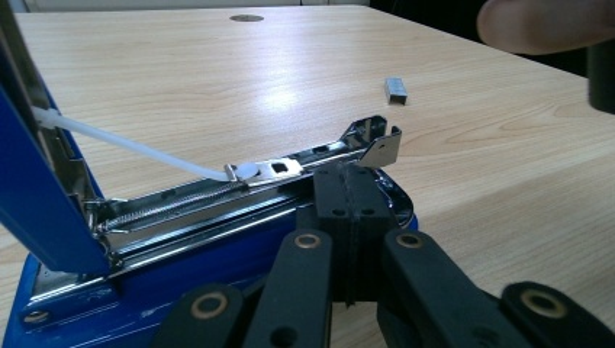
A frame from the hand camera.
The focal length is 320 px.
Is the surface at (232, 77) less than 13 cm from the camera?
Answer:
no
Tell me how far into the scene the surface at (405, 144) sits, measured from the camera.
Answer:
approximately 18.9 cm
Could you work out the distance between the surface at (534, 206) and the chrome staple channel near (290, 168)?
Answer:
approximately 12.4 cm
